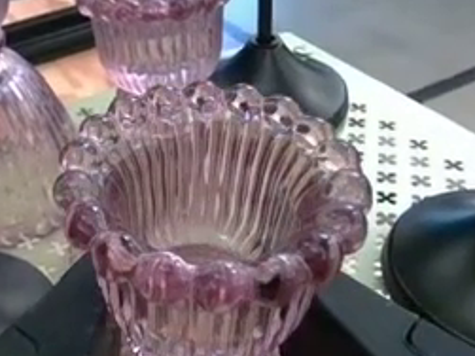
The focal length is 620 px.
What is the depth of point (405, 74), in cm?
216.4
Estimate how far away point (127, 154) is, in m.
0.094
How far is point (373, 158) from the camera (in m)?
0.223
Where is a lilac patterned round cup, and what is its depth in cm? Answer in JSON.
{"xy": [212, 188], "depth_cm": 10.1}
